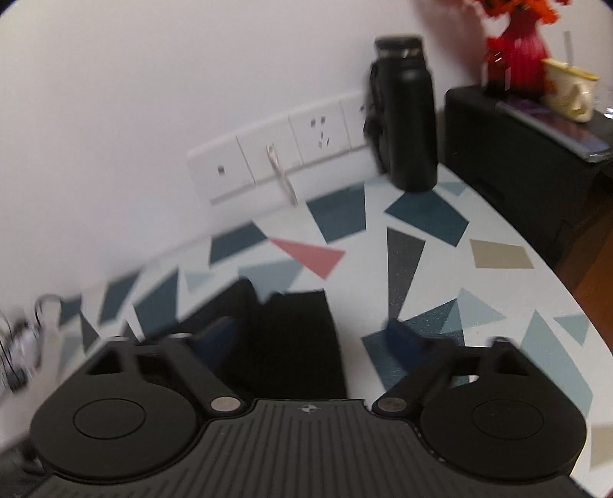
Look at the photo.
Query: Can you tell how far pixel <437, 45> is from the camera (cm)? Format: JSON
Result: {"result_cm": 34.1}
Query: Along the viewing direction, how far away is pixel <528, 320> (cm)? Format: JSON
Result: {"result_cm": 23.3}
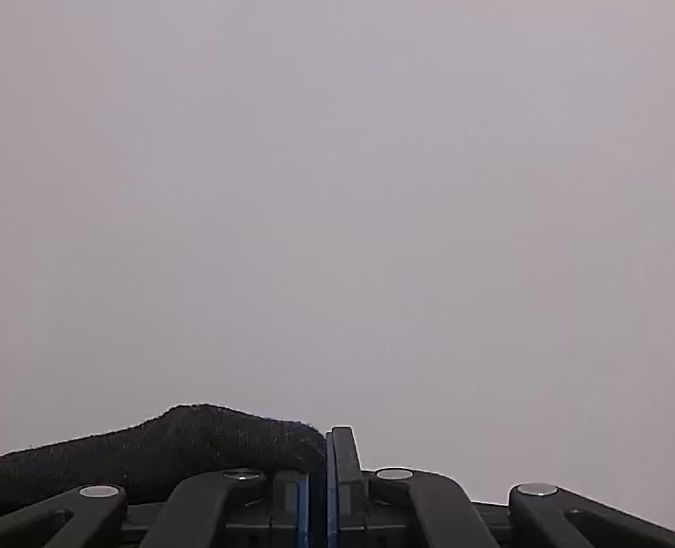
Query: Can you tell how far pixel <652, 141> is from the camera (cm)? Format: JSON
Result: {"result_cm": 55.0}
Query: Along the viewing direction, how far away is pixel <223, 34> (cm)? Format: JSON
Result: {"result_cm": 54.5}
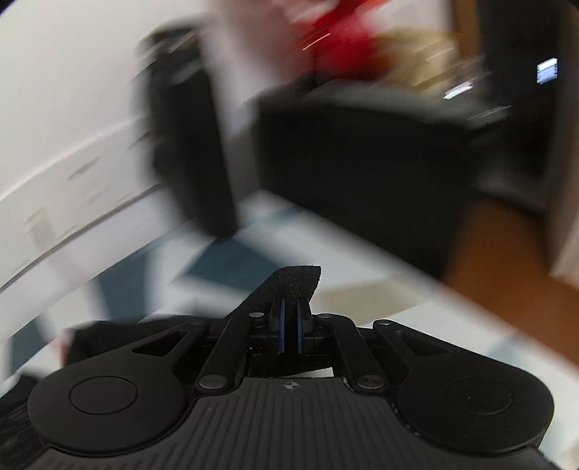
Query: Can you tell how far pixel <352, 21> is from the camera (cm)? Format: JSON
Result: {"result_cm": 25.4}
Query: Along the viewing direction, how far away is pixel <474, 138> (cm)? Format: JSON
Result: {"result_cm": 16.9}
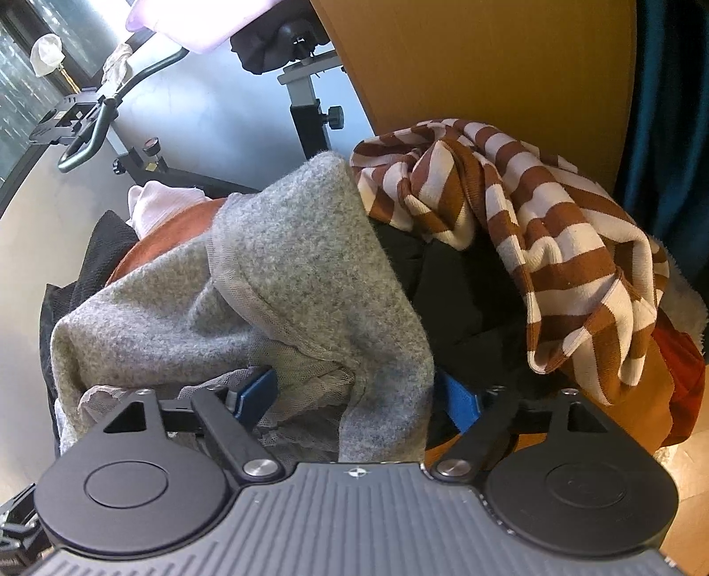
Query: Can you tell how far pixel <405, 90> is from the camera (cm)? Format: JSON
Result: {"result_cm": 26.7}
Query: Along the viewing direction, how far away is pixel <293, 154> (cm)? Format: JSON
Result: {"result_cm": 107.2}
